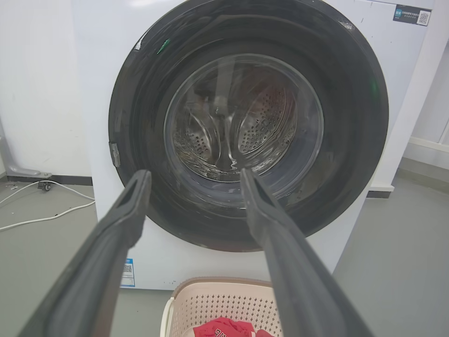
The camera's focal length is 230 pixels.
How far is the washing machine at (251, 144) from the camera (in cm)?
43.0
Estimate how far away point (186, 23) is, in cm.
34.7
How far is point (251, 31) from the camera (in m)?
0.353
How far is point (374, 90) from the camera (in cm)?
36.1
